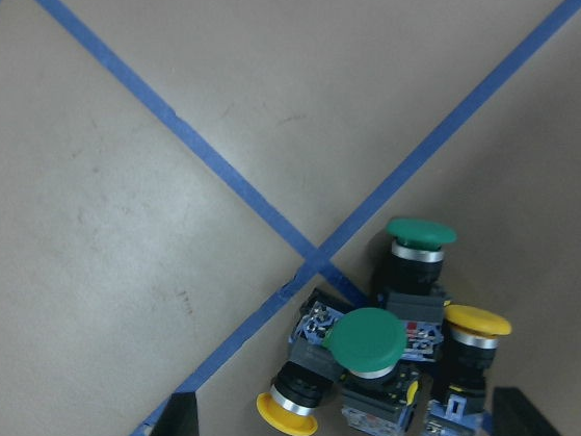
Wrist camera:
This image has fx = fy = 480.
> How far does the camera sit from the spot at (x=271, y=187)? Roughly is fine.
approximately 29 centimeters
> Give me the range from the camera to the spot at (x=3, y=242). Roughly is fine.
approximately 30 centimeters
> Determine whether the spot at (x=321, y=338) is located at a distance greater than 10 centimeters from the camera. Yes or no?
yes
> please estimate depth for the spot at (x=349, y=152)
Roughly is fine.
approximately 29 centimeters
